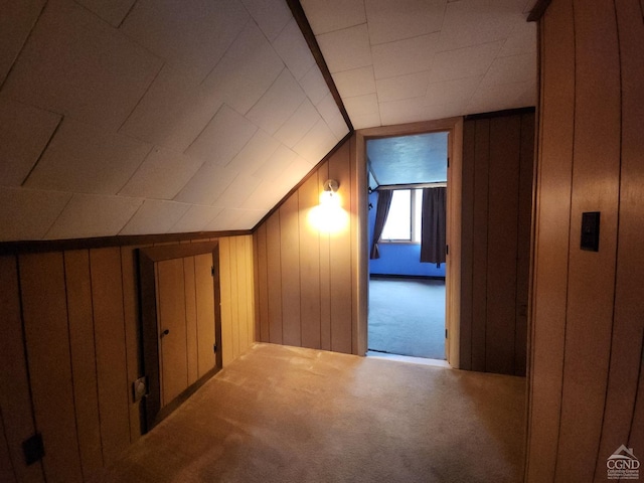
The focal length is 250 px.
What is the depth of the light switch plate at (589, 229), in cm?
73.8
